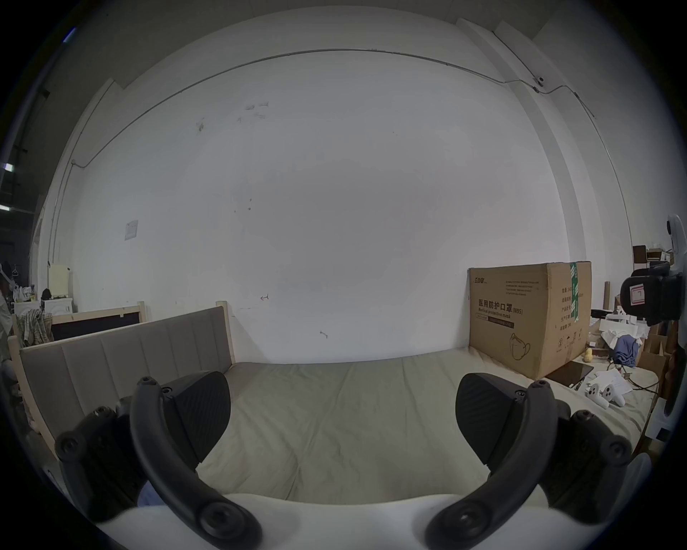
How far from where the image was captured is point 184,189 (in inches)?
44.14

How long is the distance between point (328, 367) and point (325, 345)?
0.13 m

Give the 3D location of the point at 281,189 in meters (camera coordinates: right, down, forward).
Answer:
(-0.379, -0.522, 1.130)

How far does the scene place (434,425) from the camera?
0.48 metres

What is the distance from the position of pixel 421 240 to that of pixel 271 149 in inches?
44.78

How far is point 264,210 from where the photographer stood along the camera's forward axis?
1.13 m

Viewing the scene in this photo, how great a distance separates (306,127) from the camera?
3.730 ft

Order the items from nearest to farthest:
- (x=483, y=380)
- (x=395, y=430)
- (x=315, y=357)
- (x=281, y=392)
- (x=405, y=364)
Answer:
(x=483, y=380)
(x=395, y=430)
(x=281, y=392)
(x=405, y=364)
(x=315, y=357)

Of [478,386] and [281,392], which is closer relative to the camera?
[478,386]

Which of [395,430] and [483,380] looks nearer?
[483,380]

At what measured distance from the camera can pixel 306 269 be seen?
3.697 ft

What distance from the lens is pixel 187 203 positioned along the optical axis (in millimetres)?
1120

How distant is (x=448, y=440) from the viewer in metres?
0.40

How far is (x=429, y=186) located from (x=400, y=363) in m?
1.07

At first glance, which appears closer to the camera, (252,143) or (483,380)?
(483,380)

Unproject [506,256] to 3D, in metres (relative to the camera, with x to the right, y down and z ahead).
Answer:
(1.134, -0.138, 1.127)

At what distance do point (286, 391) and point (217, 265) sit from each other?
0.86m

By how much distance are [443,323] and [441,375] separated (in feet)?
1.31

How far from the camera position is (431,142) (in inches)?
44.59

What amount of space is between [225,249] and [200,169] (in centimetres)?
71.0

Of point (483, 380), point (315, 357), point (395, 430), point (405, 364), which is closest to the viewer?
point (483, 380)

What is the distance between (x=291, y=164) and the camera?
3.715ft

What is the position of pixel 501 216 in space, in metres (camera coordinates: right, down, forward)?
(1.120, -0.423, 1.125)
